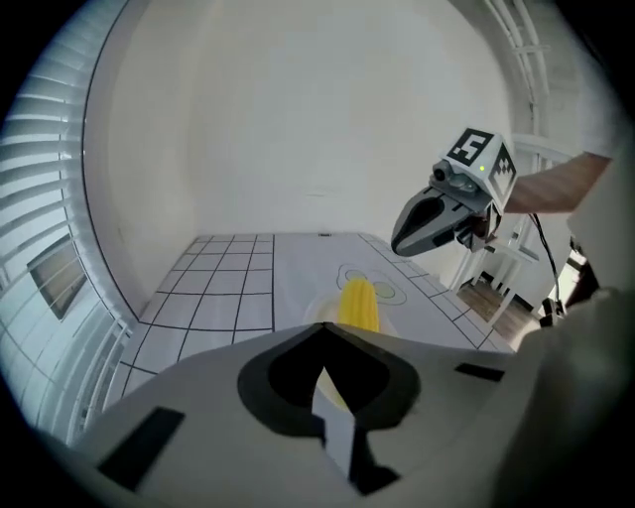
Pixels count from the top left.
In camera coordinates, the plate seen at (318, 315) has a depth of 21 cm.
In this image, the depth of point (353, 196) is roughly 48 cm.
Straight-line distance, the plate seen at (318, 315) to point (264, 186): 36 cm.
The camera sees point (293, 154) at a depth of 37 cm.
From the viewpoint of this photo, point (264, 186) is 38 cm away.
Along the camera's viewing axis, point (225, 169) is 33 cm out.
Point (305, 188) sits 42 cm from the camera.
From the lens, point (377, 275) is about 32 cm away.
